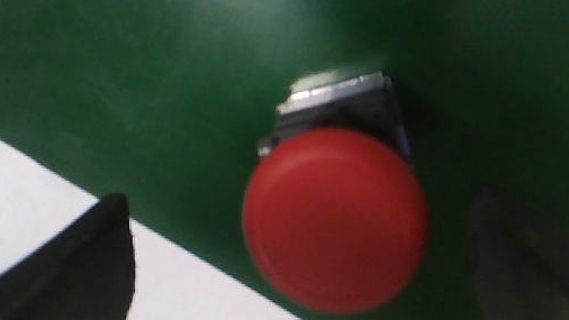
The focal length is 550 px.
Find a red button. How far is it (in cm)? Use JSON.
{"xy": [336, 209], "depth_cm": 11.7}
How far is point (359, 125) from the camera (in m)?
0.15
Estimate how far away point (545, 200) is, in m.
0.18
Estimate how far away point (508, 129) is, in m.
0.18
